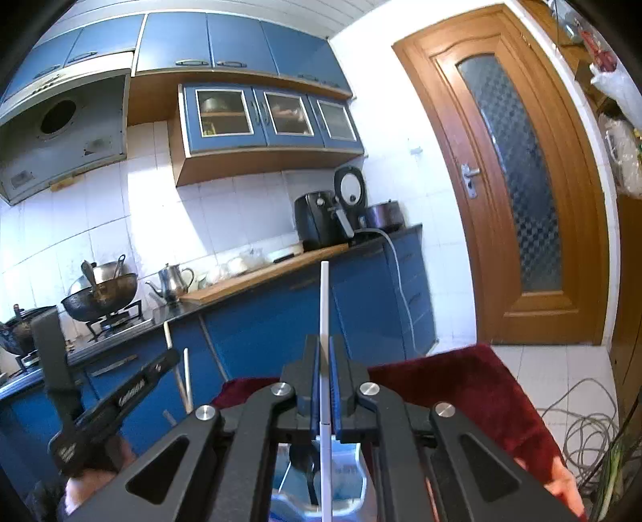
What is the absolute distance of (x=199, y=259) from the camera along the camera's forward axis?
1065mm

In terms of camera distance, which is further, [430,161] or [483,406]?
[430,161]

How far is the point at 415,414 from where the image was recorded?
0.068 meters

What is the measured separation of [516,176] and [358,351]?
1.144 meters

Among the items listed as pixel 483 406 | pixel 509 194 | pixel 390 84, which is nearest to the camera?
pixel 483 406

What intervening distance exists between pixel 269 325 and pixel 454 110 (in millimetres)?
1348

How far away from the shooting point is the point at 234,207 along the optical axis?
1189mm

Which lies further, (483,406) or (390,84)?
(390,84)

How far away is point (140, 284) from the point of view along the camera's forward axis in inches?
34.19

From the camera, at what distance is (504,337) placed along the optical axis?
1.097 m

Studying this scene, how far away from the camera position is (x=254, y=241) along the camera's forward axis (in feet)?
4.125

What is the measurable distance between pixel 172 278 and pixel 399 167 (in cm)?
134.4

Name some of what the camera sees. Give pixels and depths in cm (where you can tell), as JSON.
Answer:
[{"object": "upright white chopstick", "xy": [324, 297]}, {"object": "dark spoon", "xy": [302, 462], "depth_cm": 16.9}]

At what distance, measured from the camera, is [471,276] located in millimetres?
1192

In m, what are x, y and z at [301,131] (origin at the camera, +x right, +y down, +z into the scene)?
(-0.104, -0.754, 1.099)

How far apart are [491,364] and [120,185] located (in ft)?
4.686

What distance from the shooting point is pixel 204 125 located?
786mm

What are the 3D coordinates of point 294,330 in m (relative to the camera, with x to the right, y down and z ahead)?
(-0.089, 0.169, 0.789)
